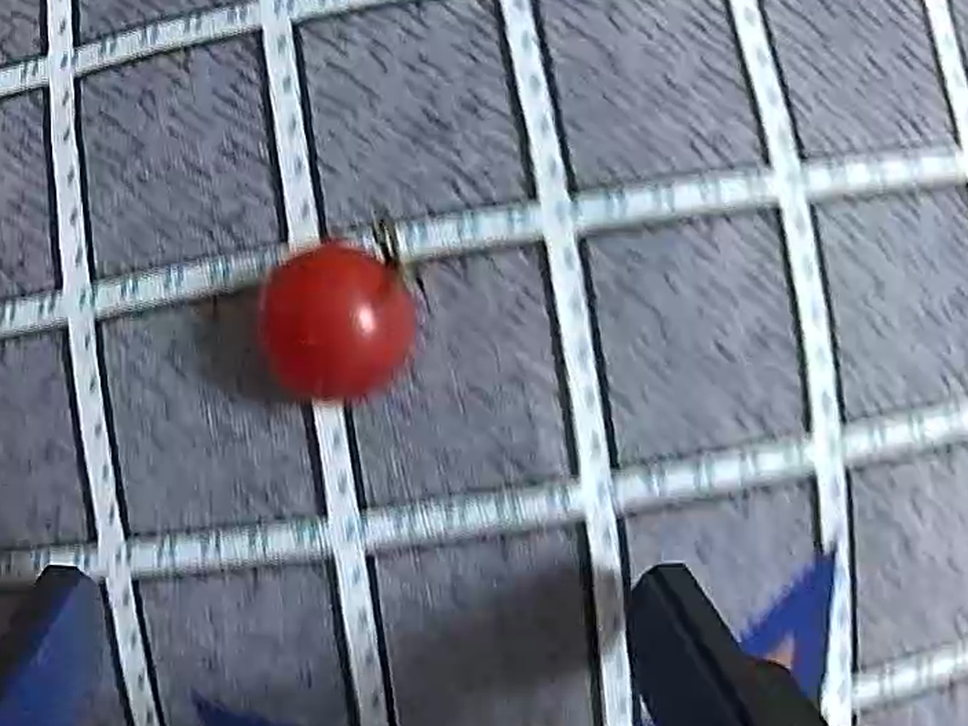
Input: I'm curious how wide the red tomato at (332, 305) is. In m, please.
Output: around 0.02 metres
